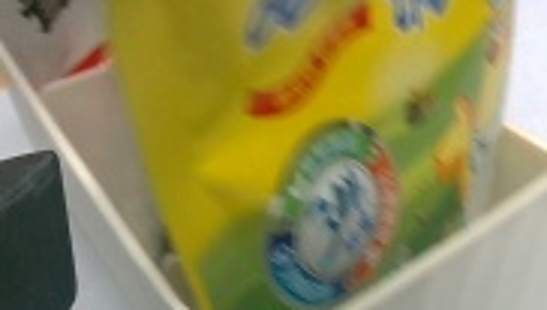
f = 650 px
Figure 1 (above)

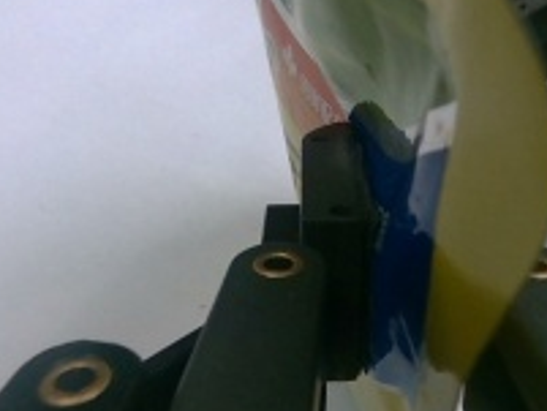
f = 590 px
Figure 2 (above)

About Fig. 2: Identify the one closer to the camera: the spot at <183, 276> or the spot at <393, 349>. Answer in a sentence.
Looking at the spot at <183, 276> and the spot at <393, 349>, the camera sits closer to the spot at <393, 349>.

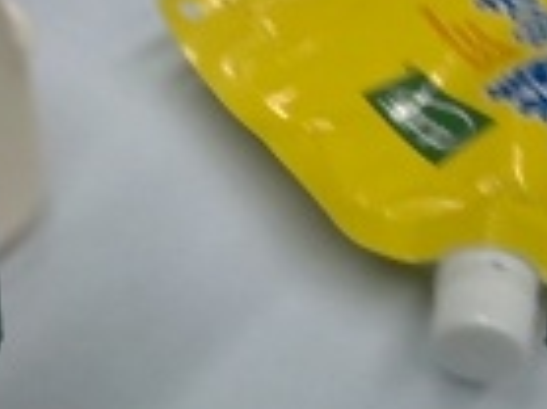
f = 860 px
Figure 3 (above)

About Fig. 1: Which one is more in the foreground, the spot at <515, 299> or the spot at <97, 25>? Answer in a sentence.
Between the spot at <97, 25> and the spot at <515, 299>, the nearer to the camera turns out to be the spot at <515, 299>.

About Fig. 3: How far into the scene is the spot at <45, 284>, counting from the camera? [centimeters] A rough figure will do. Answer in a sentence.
Along the camera's viewing axis, the spot at <45, 284> is 20 centimeters out.

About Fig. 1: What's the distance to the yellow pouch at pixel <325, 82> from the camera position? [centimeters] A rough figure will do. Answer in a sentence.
The yellow pouch at pixel <325, 82> lies at roughly 13 centimeters from the camera.

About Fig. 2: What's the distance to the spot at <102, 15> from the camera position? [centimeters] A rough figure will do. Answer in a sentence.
In camera coordinates, the spot at <102, 15> has a depth of 33 centimeters.

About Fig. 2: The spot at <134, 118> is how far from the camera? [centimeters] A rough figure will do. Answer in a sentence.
The picture puts the spot at <134, 118> at a depth of 27 centimeters.

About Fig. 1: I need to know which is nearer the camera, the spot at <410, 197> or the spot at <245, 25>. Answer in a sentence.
In the depth comparison of the spot at <410, 197> and the spot at <245, 25>, the closer one is the spot at <245, 25>.

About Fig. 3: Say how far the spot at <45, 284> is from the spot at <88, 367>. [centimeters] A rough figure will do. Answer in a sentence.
The spot at <45, 284> and the spot at <88, 367> sit about 3 centimeters from each other.

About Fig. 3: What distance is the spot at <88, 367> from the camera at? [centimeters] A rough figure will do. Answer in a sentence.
The camera sees the spot at <88, 367> at a depth of 19 centimeters.

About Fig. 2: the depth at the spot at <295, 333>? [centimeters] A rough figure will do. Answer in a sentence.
Looking through the camera, the spot at <295, 333> is about 7 centimeters away.

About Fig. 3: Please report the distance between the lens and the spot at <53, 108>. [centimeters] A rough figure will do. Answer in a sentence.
The picture puts the spot at <53, 108> at a depth of 25 centimeters.

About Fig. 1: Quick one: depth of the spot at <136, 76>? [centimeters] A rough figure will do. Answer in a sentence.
Relative to the camera, the spot at <136, 76> sits at a depth of 11 centimeters.

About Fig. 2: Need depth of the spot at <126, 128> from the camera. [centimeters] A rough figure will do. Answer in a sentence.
Along the camera's viewing axis, the spot at <126, 128> is 26 centimeters out.

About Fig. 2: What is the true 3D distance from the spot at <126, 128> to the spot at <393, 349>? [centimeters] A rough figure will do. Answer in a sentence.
In the real scene, the spot at <126, 128> and the spot at <393, 349> are separated by 20 centimeters, point to point.

